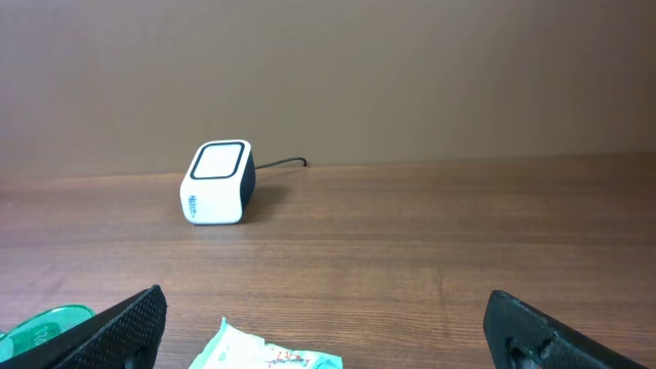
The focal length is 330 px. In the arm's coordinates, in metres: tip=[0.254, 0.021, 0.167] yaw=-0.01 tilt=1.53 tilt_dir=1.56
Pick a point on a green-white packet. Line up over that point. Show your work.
Green-white packet: pixel (236, 350)
Spot straight below the gripper: below the image
Offset right in the image ≈ -0.082 m
Offset up in the image ≈ 0.101 m
Image right, in the arm's axes = (cos(yaw), sin(yaw)) = (cos(-0.01), sin(-0.01)) = (1.000, -0.010)
Image up, in the arm's axes = (-sin(yaw), cos(yaw)) = (0.010, 1.000)
Move = offset right × image right + offset up × image up = -0.082 × (1.000, -0.010) + 0.101 × (0.010, 1.000) = (-0.081, 0.102) m
New position = tip + move = (0.254, 0.021) + (-0.081, 0.102) = (0.173, 0.123) m
Length of the move = √((-0.081)² + 0.102²) = 0.130 m
Lined up before moving (within 0.02 m)? 0.130 ≥ 0.02, so no
